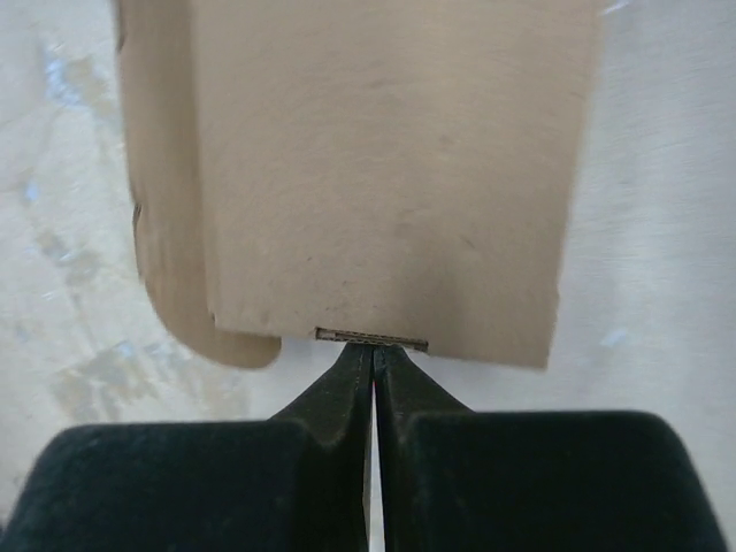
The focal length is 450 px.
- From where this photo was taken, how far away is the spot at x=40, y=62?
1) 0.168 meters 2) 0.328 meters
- 1
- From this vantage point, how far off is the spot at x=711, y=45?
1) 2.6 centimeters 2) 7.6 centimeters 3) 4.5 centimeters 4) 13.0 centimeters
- 4
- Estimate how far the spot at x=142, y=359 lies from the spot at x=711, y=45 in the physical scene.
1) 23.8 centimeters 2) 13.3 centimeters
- 1
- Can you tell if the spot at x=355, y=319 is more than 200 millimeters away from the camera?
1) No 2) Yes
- 1
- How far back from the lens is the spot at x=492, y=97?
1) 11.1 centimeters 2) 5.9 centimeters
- 1
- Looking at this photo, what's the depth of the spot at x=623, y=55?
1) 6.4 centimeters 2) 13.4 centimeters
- 2
